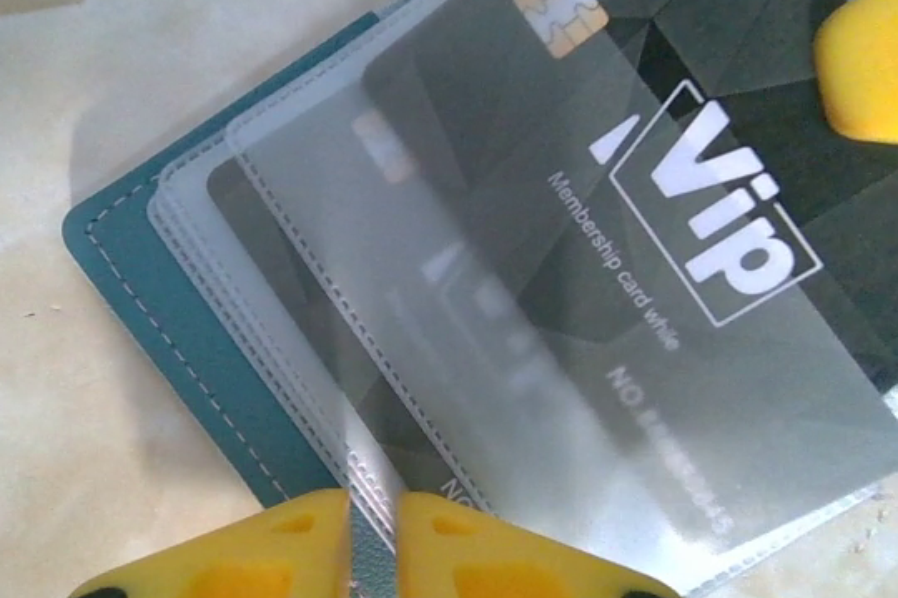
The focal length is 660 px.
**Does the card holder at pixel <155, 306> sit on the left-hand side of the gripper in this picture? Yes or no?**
Yes.

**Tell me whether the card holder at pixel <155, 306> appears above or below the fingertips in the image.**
Above.

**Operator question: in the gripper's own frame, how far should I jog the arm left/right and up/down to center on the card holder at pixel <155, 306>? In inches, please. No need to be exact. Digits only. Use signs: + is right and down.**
(-1, -1)

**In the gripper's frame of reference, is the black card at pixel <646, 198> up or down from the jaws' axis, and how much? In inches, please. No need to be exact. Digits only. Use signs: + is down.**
-2

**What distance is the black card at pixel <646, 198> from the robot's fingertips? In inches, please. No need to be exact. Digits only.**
2

